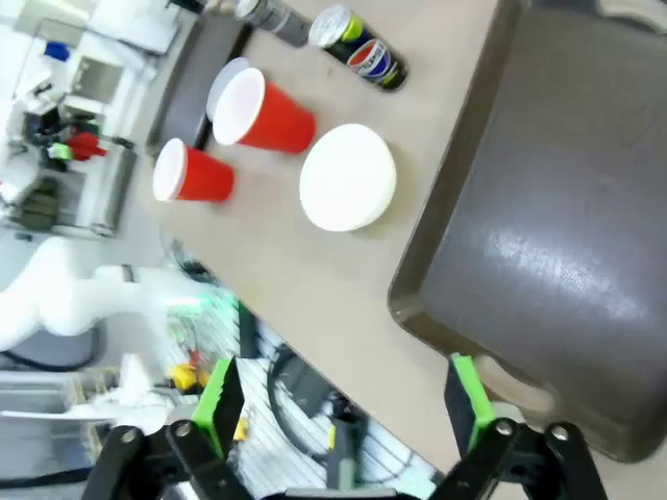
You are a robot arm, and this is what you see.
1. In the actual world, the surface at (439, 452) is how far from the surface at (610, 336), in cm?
roughly 19 cm
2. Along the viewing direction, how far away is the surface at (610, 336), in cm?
roughly 24 cm
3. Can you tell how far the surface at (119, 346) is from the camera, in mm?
roughly 3182 mm
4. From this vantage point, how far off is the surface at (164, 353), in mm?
roughly 1041 mm
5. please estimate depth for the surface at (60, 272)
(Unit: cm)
roughly 65 cm
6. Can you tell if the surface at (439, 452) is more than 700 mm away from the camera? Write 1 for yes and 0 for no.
0
